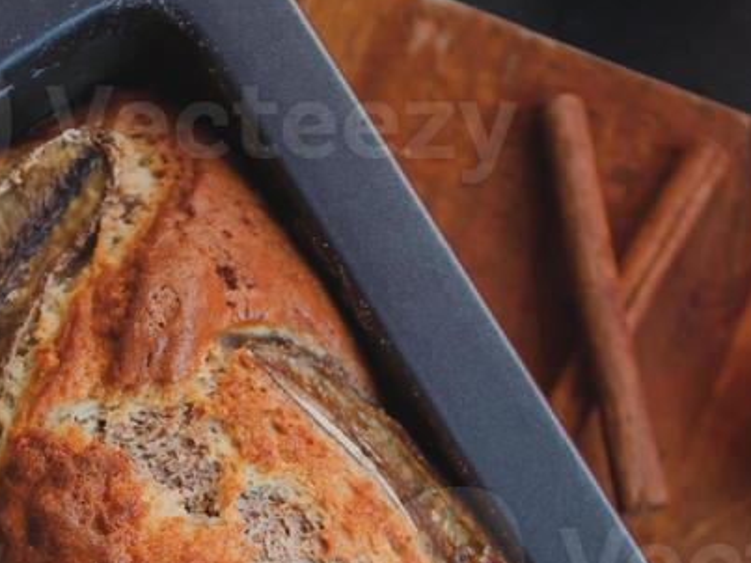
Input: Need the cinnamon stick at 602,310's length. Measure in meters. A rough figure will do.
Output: The true length of the cinnamon stick at 602,310, not its pixel size, is 0.08 meters.
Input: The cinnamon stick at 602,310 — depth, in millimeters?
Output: The distance between the lens and the cinnamon stick at 602,310 is 516 millimeters.
